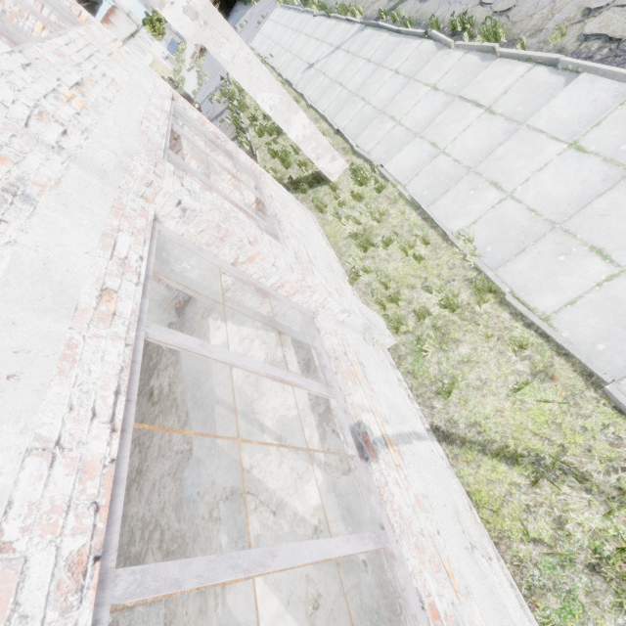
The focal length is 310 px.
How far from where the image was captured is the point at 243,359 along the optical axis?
251 cm

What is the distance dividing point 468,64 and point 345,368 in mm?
7541

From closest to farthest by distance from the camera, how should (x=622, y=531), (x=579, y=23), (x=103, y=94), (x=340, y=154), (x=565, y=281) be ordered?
(x=622, y=531) < (x=103, y=94) < (x=565, y=281) < (x=579, y=23) < (x=340, y=154)

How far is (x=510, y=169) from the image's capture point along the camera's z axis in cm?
520

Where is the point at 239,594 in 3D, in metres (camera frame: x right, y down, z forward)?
(-0.97, 3.68, 4.09)

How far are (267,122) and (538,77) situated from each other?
1010 centimetres

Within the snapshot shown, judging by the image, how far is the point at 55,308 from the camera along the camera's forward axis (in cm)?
150

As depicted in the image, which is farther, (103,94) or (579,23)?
(579,23)

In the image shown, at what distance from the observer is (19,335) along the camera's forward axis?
51.7 inches

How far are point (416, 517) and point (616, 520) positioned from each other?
2081 millimetres

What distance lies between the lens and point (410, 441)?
3.63m

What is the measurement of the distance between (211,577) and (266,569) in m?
0.32

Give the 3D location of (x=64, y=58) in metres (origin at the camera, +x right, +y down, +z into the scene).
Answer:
(-2.63, -2.69, 3.31)

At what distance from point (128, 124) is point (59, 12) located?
3354 millimetres

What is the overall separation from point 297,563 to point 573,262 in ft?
15.3

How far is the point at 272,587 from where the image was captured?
3816mm

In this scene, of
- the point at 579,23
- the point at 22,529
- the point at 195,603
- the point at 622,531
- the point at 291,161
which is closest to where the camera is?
the point at 22,529

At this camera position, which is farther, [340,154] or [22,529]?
[340,154]

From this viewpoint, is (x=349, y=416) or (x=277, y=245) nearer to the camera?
(x=349, y=416)

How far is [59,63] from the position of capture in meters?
3.15

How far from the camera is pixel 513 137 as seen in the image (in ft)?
17.7

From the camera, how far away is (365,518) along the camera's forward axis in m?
3.40

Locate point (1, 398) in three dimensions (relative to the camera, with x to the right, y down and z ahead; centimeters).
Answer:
(-113, 31, 114)
